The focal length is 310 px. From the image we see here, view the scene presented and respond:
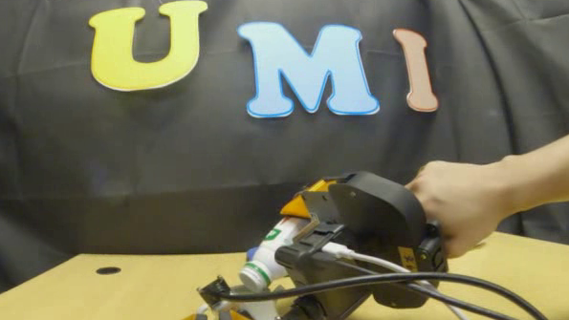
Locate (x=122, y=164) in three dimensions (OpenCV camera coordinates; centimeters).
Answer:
(-38.5, 0.9, 67.2)

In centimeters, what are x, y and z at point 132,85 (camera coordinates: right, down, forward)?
(-36.7, -22.0, 68.4)

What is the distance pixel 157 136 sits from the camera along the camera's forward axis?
0.70m

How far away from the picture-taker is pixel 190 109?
720 millimetres

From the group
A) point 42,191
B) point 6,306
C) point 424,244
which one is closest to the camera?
point 424,244

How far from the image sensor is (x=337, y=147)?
79.6 cm

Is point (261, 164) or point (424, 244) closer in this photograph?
point (424, 244)

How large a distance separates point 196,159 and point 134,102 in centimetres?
22.5

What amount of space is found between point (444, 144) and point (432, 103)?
14.6cm

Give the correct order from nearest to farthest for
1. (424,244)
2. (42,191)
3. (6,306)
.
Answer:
(424,244), (6,306), (42,191)

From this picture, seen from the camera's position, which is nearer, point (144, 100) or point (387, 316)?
point (387, 316)

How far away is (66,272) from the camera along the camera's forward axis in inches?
20.05

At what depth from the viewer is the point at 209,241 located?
28.84 inches

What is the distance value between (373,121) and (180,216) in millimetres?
582

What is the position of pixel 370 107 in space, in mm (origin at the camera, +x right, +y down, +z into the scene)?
(244, -165, 828)

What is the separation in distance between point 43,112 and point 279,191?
662 mm

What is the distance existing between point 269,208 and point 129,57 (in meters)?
0.57

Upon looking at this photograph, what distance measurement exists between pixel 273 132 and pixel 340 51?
13.53 inches

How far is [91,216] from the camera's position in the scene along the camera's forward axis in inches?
25.89

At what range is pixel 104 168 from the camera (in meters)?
0.66

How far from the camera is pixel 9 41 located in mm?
582

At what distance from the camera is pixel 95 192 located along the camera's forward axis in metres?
0.65
